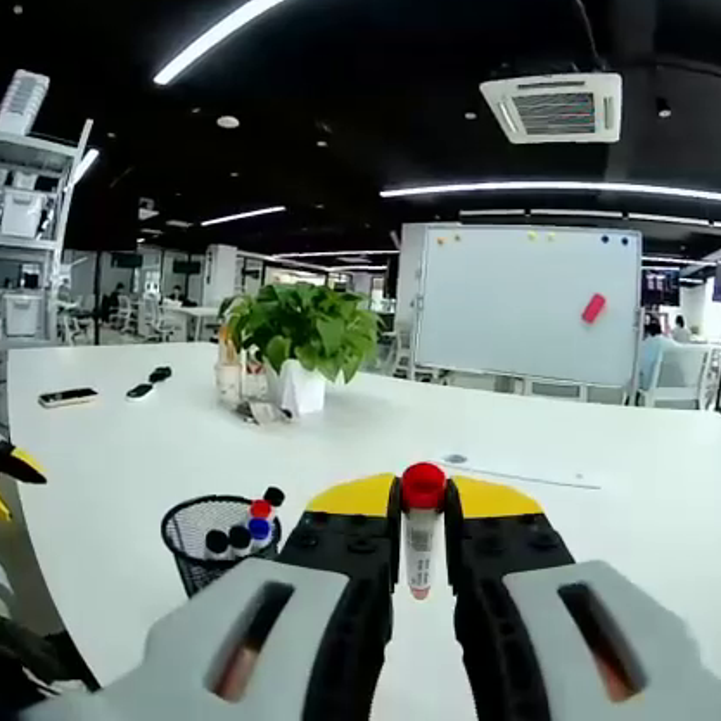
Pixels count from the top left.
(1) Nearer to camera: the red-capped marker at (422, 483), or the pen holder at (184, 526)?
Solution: The red-capped marker is closest.
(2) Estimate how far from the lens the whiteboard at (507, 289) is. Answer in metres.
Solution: Depth: 1.388 m.
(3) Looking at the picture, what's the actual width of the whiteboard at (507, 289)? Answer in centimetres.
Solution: Approximately 57.4 cm.
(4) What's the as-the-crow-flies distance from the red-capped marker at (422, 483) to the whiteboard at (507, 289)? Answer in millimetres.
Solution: Best guess: 1346 mm.
